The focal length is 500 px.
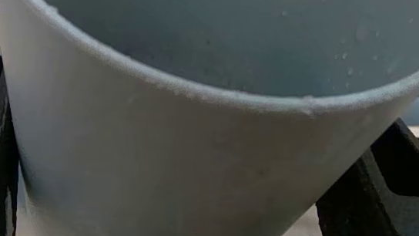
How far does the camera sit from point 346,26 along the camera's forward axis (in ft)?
0.345

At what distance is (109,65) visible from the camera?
0.052m

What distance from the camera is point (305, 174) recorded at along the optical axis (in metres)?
0.071

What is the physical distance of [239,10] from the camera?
0.126m

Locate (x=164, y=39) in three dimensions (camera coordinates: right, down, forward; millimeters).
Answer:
(-13, -22, 136)

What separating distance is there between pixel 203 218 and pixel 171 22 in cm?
7.0

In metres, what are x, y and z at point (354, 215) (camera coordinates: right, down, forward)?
(0.024, 0.016, 0.093)

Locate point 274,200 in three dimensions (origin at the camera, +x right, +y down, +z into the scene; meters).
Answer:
(0.009, 0.012, 0.075)

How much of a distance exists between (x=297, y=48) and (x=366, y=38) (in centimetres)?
1.9

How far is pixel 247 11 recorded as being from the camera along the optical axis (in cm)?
12.5

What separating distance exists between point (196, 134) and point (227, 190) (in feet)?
0.047

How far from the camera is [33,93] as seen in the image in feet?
0.218

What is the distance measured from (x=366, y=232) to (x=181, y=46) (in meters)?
0.070

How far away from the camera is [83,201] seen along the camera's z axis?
79 millimetres

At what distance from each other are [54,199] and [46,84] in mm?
32

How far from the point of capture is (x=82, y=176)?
7.3cm

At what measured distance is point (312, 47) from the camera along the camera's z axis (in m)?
0.112
